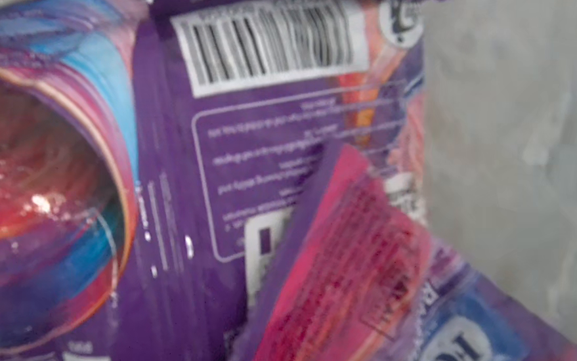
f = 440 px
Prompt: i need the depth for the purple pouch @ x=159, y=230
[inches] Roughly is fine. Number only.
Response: 3

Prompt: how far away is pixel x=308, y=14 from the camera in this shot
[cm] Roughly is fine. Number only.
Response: 9

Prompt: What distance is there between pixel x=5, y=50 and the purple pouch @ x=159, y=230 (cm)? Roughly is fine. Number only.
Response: 4

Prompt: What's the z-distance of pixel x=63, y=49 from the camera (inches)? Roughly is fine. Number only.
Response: 3

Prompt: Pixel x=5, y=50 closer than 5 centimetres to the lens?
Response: No.

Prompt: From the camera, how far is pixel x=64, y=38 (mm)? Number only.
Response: 72

